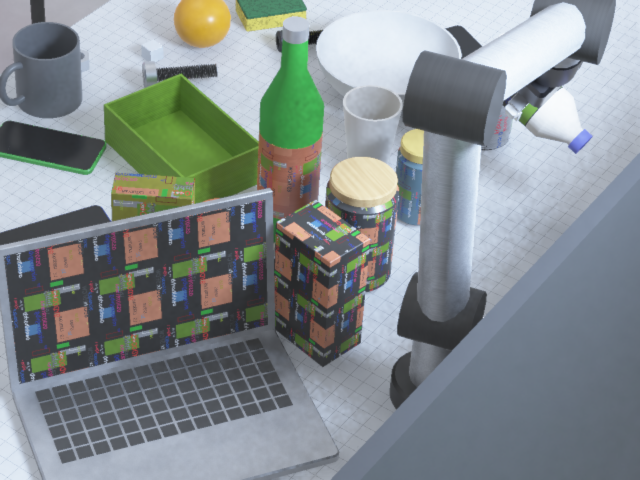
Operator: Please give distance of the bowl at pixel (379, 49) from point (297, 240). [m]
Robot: about 0.60 meters
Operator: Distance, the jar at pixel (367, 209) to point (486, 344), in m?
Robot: about 0.46 meters
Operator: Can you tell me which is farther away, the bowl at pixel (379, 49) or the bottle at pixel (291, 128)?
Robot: the bowl
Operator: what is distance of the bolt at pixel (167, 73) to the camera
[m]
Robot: about 2.41 meters
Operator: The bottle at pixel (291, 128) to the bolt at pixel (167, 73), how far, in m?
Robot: about 0.39 meters
